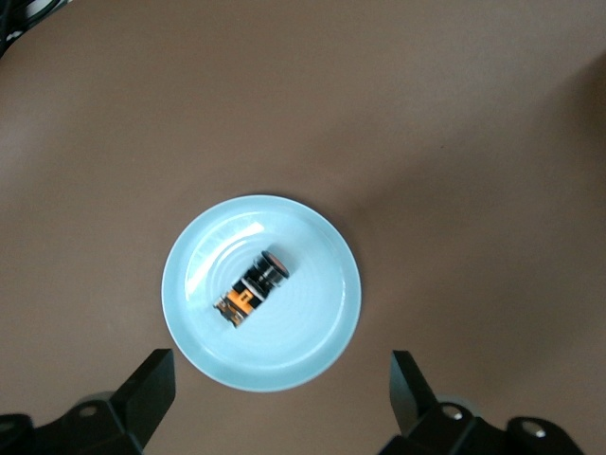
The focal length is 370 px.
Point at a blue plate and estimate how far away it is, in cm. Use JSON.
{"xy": [299, 331], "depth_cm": 35.8}
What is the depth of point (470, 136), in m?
0.350
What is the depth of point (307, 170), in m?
0.351
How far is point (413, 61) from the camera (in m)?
0.344
